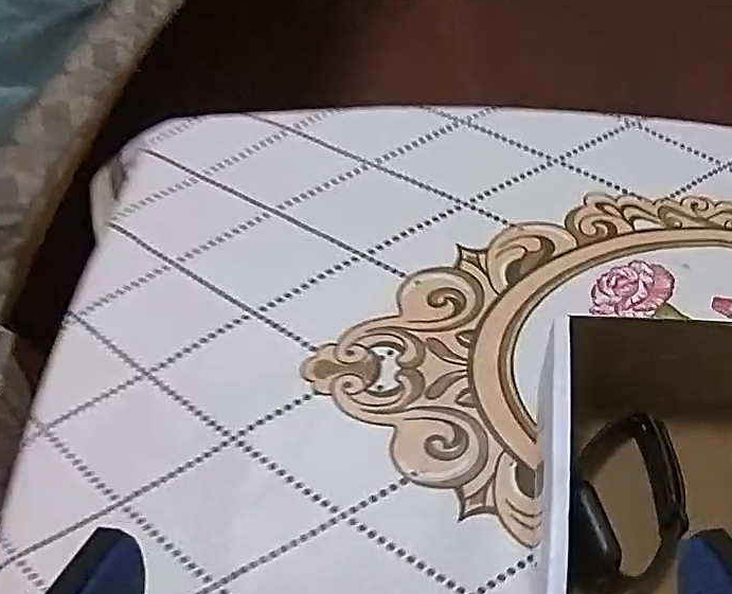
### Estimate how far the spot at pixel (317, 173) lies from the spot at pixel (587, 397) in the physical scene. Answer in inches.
8.0 in

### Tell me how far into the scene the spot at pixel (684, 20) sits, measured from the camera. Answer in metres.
1.179 m

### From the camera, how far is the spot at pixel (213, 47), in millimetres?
1276 mm

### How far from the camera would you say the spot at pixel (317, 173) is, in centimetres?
37.7 cm

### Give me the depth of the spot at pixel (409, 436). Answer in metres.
0.279 m

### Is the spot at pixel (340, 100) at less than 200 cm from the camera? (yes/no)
yes

